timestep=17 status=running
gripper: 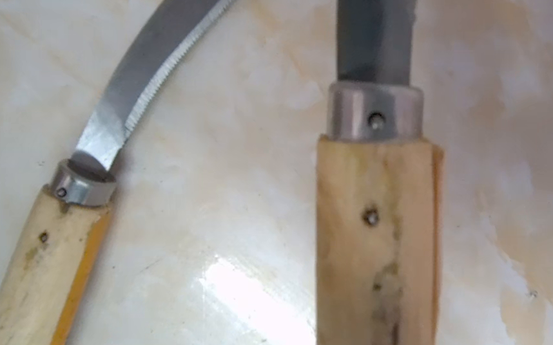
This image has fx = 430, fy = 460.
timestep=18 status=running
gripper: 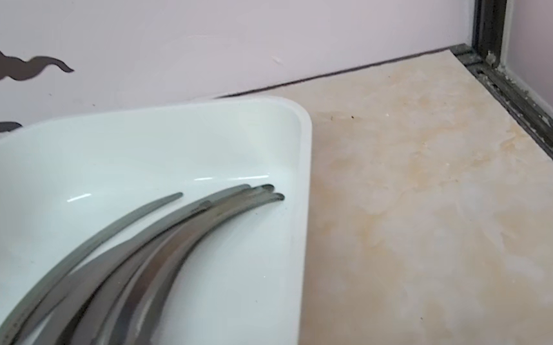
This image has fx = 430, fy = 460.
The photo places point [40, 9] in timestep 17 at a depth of 16.6 centimetres.
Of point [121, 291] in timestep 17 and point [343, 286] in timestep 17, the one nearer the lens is point [343, 286] in timestep 17.
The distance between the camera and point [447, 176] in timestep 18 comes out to 34.3 centimetres.
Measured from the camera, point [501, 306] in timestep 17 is 14.1 centimetres away.
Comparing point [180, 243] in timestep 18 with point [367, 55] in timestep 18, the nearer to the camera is point [180, 243] in timestep 18.
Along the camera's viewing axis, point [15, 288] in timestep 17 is 15.2 centimetres out.
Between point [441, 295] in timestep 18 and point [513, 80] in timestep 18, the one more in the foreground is point [441, 295] in timestep 18.
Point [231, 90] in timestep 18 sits 54.2 centimetres from the camera.
